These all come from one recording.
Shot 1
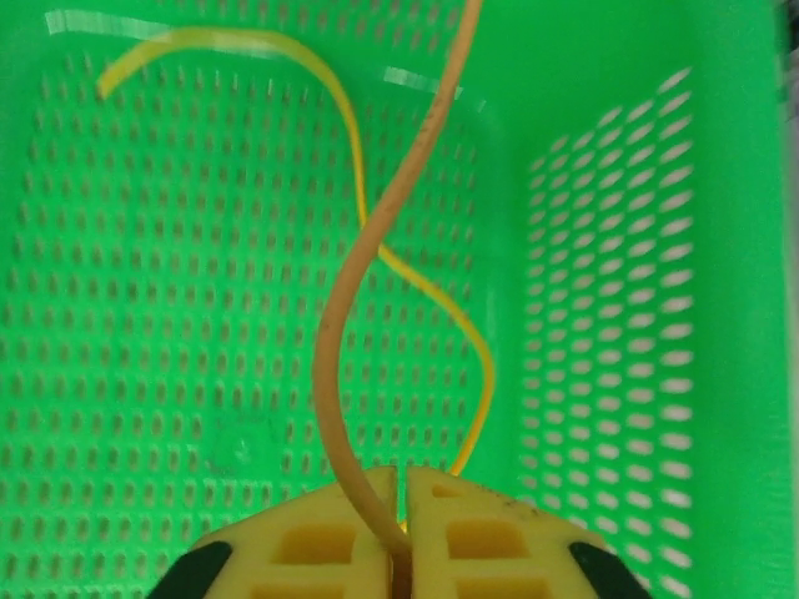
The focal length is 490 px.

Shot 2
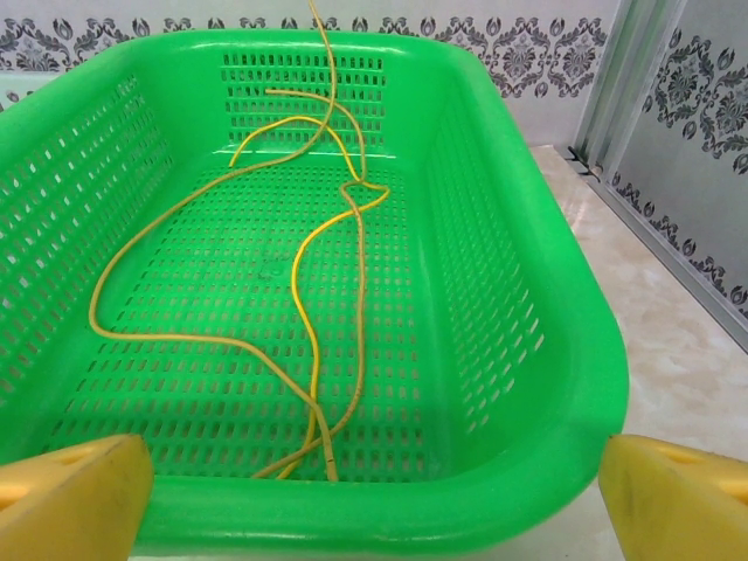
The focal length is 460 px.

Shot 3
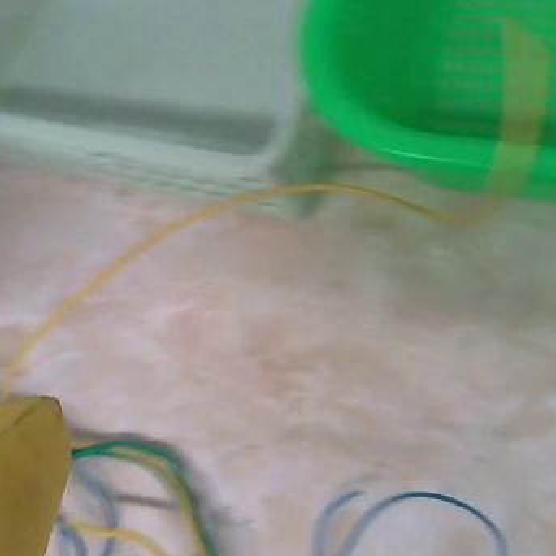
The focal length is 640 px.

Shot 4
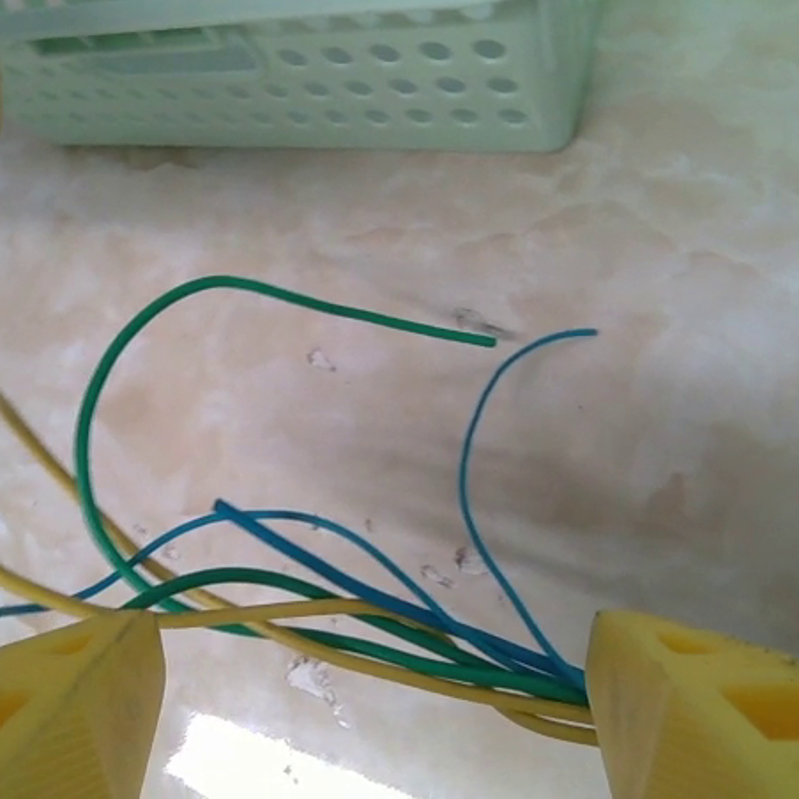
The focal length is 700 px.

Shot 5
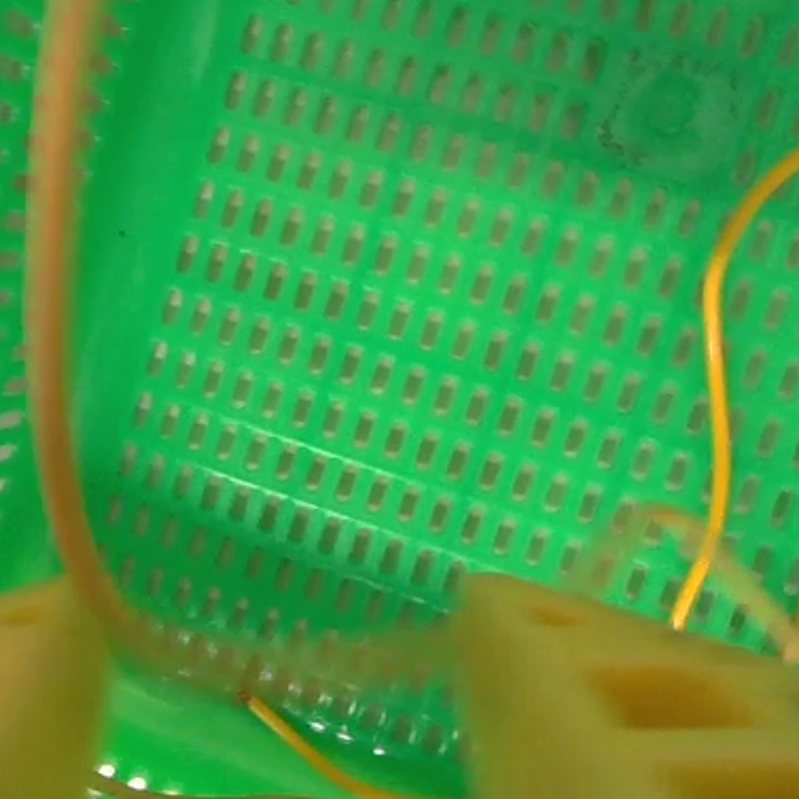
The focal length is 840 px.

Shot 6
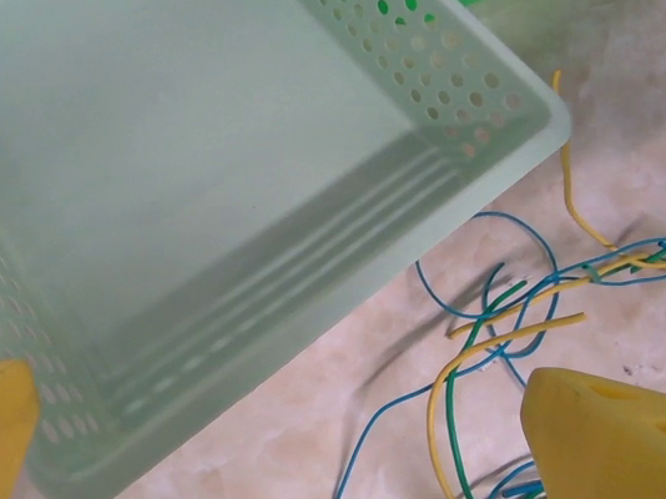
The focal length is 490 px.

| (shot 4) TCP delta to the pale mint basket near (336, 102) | Left 1 cm; up 6 cm; forward 17 cm |
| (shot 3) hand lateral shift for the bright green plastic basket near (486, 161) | Right 6 cm |
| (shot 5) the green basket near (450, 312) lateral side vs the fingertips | Right |
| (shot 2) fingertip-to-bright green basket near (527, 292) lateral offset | Right 6 cm |
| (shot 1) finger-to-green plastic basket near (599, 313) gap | 9 cm |
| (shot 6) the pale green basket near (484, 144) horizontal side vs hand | Right |
